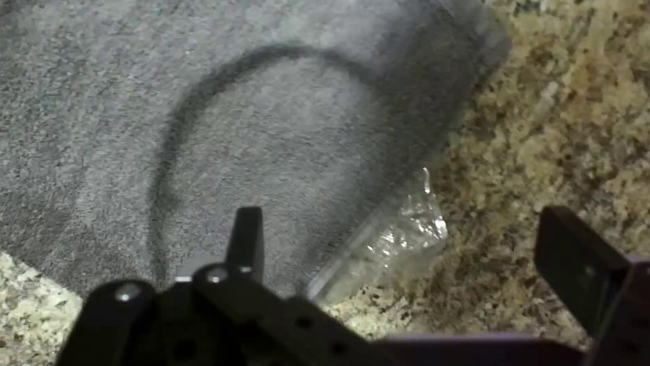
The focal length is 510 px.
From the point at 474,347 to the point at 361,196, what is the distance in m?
0.226

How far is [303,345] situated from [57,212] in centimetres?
30.6

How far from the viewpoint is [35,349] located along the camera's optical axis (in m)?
0.375

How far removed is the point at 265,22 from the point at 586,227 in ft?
0.685

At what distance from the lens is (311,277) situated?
346 millimetres

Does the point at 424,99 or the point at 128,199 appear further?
the point at 128,199

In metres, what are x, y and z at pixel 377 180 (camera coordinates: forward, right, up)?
(0.315, 0.032, 0.001)

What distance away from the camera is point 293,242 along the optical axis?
335mm

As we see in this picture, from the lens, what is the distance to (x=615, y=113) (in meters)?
0.318

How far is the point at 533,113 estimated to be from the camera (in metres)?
0.319

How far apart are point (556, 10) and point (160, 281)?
11.87 inches

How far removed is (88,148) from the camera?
314 mm

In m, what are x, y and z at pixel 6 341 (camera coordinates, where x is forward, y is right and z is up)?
(0.368, -0.235, -0.117)

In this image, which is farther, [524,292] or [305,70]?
[524,292]

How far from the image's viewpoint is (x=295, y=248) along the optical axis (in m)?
0.337

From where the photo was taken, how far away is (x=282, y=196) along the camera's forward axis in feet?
1.062

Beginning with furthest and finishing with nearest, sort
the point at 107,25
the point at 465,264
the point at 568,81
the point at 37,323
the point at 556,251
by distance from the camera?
the point at 37,323, the point at 465,264, the point at 568,81, the point at 107,25, the point at 556,251
